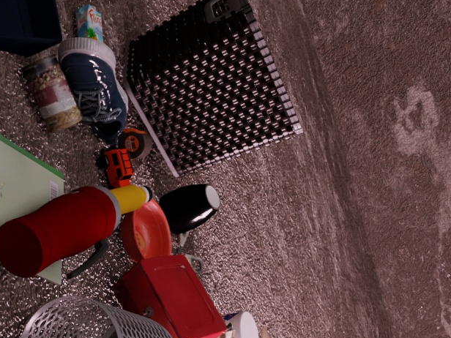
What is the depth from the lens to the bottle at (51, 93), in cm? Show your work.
Edge pixels: (36, 60), (66, 128)
Physical size parallel to the image plane ≈ 11.2 cm
Size in the image = √((66 - 36)² + (128 - 60)²) = 74 px
Focal length ≈ 670 px
Depth = focal length · physical size / size in the image = 670 · 11.2 / 74 = 101.4 cm
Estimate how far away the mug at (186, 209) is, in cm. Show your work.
Edge pixels: (166, 217), (218, 194)
Physical size parallel to the image plane ≈ 11.1 cm
Size in the image = √((218 - 166)² + (217 - 194)²) = 57 px
Depth = focal length · physical size / size in the image = 670 · 11.1 / 57 = 130.5 cm
